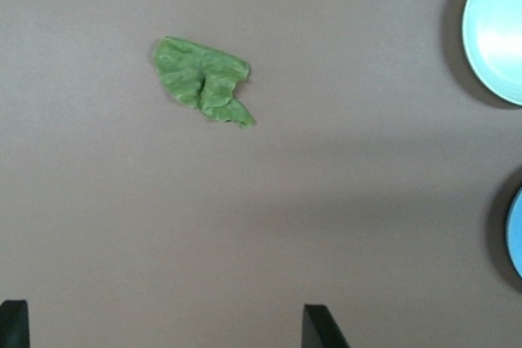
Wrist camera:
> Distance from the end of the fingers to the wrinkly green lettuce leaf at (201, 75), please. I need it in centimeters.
About 43.8 centimeters from the wrinkly green lettuce leaf at (201, 75).
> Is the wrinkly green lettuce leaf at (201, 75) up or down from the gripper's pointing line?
In gripper coordinates, pointing straight at the wrinkly green lettuce leaf at (201, 75) requires the gripper to move up.
